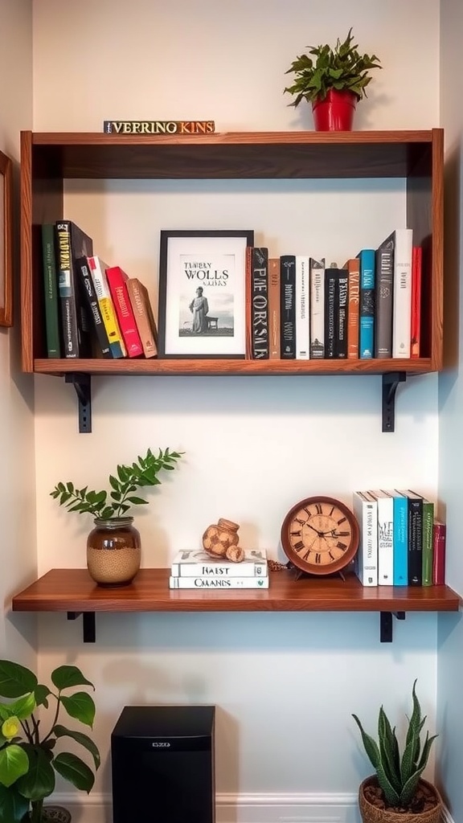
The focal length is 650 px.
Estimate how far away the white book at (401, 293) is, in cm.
148.3
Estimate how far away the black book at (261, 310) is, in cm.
149.7
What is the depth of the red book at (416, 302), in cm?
149.3
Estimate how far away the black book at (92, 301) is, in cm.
151.8
